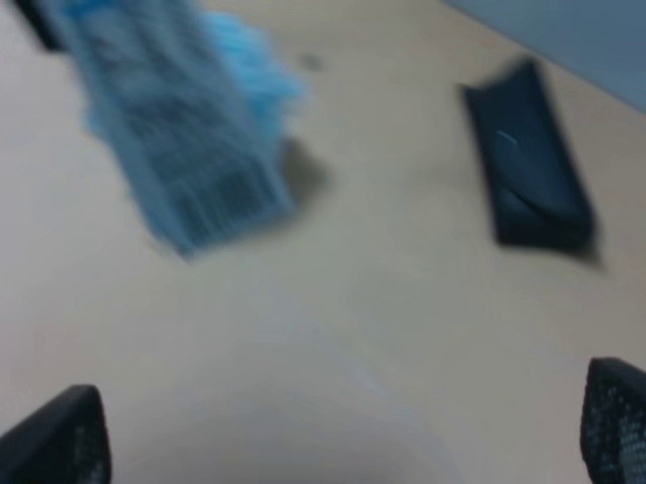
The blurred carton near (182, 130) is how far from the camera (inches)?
6.7 in

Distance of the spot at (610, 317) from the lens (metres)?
0.449 m

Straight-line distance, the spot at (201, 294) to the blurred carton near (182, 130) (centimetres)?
28.1 cm

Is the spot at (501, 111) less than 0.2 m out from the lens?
no

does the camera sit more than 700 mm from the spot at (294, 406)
no

